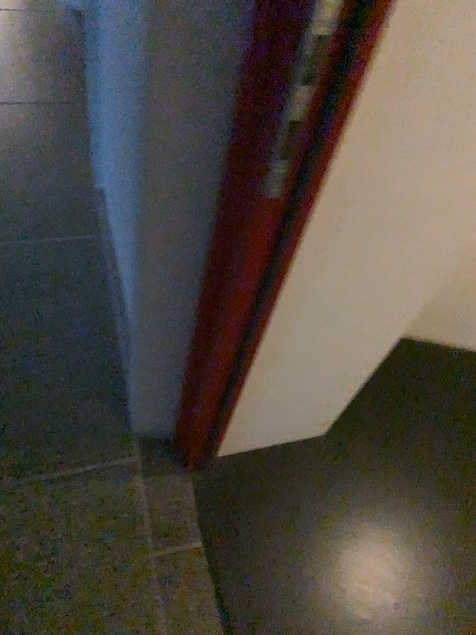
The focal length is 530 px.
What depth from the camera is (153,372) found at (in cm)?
105

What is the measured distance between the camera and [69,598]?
1.07 metres

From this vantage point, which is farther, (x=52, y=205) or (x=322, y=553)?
(x=52, y=205)

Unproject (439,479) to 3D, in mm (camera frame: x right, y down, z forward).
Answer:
(522, 434, 1360)

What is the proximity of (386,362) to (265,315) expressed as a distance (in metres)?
0.86

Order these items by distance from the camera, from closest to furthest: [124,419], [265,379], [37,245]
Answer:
[265,379] < [124,419] < [37,245]

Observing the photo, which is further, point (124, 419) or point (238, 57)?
point (124, 419)

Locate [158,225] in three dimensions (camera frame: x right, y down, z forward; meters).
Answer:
(-0.11, -0.12, 0.73)

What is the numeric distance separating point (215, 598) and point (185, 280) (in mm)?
724

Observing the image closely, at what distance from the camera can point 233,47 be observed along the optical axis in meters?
0.51

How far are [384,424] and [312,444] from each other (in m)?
0.22

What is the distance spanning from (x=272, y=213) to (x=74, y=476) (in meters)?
0.87

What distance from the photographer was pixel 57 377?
52.8 inches

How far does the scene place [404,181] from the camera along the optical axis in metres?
0.63

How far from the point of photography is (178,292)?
33.0 inches

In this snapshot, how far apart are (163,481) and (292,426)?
0.33 meters

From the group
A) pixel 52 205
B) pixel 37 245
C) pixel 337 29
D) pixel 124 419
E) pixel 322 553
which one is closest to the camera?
pixel 337 29

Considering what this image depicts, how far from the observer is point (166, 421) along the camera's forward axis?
122cm

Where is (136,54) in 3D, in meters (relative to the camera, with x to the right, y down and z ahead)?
(-0.19, -0.49, 1.00)

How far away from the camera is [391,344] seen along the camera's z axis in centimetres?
99

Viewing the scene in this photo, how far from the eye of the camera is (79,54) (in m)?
2.19

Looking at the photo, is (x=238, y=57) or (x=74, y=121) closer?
(x=238, y=57)

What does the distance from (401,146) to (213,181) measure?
0.72 feet
